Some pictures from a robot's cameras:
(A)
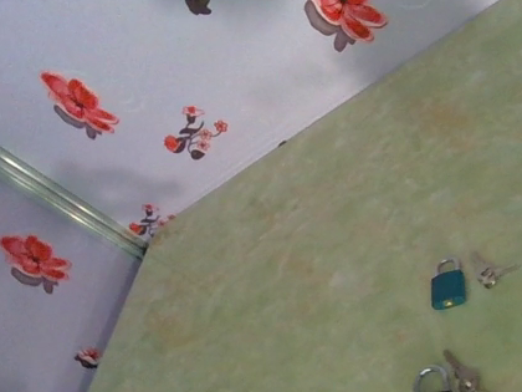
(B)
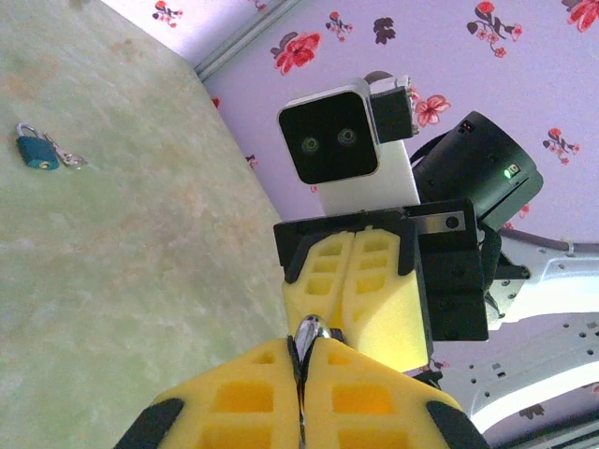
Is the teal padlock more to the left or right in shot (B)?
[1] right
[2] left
[2] left
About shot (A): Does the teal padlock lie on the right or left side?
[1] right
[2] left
[1] right
